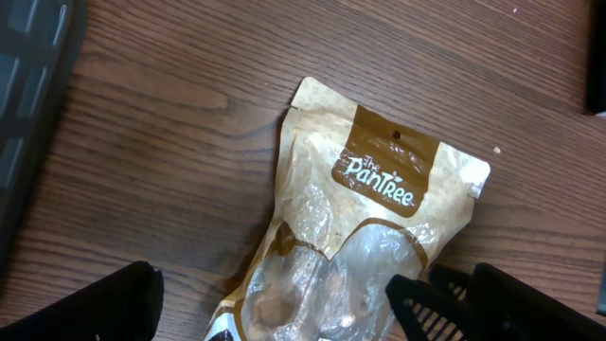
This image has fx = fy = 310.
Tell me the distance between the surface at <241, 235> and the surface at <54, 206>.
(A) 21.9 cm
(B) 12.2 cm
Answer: B
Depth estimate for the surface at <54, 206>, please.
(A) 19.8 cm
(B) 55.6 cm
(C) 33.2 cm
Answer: A
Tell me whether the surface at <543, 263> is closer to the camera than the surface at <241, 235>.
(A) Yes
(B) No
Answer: B
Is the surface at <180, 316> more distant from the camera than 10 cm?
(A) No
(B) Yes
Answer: B
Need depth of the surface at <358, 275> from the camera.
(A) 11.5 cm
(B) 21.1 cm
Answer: B
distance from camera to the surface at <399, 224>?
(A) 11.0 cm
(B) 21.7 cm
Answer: B
